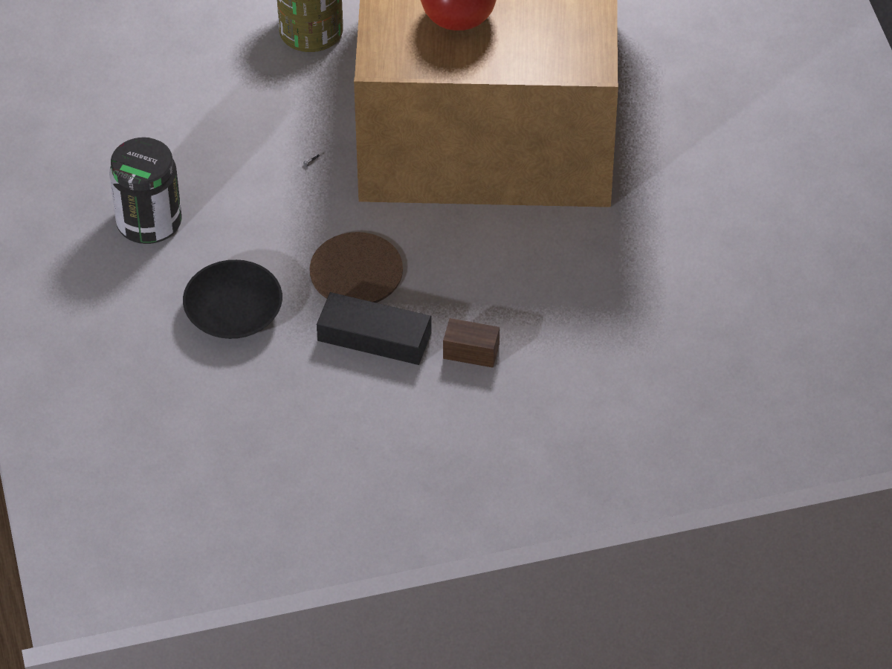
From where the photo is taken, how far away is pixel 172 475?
319.8cm

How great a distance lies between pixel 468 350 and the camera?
10.726 feet

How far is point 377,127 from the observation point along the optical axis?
10.916 feet

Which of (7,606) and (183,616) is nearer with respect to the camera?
(183,616)

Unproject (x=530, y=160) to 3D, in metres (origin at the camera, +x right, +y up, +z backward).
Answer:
(0.093, 0.191, -3.363)

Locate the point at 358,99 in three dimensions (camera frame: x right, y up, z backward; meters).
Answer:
(-0.094, 0.253, -3.293)

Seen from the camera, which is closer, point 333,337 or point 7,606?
point 333,337

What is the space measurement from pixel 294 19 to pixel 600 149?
0.42 meters

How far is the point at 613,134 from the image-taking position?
3.32m

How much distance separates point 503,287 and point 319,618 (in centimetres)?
53.8

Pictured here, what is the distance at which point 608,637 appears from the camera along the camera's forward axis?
3127 mm

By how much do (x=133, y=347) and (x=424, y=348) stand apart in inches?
12.39

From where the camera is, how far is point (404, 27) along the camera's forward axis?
331.8 centimetres

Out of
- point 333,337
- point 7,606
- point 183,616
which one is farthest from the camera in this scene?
point 7,606

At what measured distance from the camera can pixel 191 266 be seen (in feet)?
11.06

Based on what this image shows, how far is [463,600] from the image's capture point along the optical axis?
3.01m

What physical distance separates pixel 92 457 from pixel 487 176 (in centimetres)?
54.6

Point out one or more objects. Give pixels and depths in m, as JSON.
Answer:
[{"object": "bowl", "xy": [232, 299], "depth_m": 3.337}, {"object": "jar", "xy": [145, 190], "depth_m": 3.319}]
